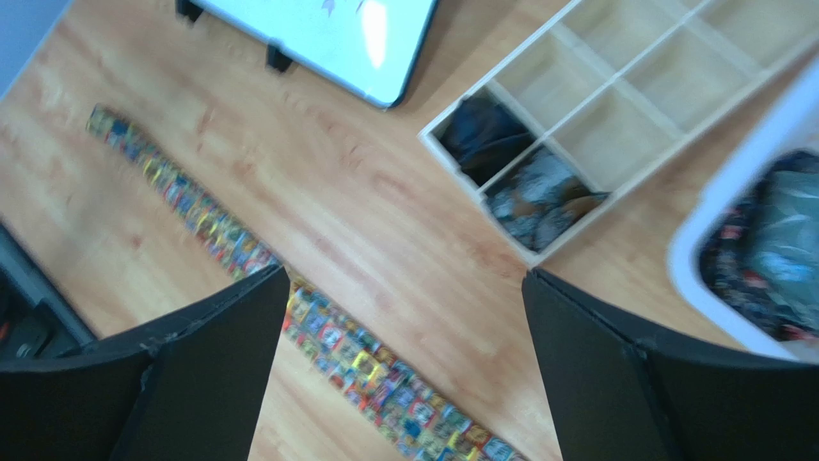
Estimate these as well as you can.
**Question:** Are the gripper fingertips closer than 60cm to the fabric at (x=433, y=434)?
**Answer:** yes

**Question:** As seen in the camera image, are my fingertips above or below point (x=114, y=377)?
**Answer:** above

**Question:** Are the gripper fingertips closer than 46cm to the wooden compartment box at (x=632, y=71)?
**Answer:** yes

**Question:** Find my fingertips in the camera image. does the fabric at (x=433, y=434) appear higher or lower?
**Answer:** lower

